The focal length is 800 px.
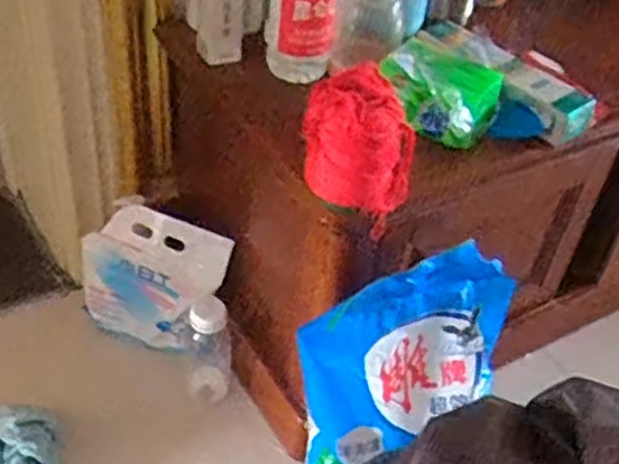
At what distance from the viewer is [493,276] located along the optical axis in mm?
808

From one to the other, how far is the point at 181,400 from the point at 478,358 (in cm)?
41.7

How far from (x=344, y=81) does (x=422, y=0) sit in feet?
1.22

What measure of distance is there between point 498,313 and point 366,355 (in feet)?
0.51

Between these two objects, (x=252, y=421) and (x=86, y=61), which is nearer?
(x=86, y=61)

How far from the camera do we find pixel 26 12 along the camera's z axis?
0.89 m

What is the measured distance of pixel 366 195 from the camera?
688 mm

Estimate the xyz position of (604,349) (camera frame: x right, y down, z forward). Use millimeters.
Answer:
(453, 180, 1226)

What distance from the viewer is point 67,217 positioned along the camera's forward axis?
104.9 centimetres

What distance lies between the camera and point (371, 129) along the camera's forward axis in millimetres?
643

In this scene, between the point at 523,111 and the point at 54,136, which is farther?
the point at 54,136

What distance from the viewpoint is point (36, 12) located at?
887 mm

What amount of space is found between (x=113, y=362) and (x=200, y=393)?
0.12 m

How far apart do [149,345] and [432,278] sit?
17.09 inches

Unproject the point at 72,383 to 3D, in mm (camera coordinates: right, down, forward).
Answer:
(-308, 198, 1048)

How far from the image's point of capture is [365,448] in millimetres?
788

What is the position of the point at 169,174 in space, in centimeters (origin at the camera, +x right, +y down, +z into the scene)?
(-17.9, -7.4, 103.5)

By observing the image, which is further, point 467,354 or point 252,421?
point 252,421

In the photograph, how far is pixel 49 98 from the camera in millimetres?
956

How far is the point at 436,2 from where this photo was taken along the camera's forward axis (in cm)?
96.7

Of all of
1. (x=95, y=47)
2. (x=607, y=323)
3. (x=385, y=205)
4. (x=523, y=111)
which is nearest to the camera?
(x=385, y=205)

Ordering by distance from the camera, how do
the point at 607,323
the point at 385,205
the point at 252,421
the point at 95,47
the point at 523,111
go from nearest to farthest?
the point at 385,205 → the point at 523,111 → the point at 95,47 → the point at 252,421 → the point at 607,323

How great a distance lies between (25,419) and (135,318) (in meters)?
0.20
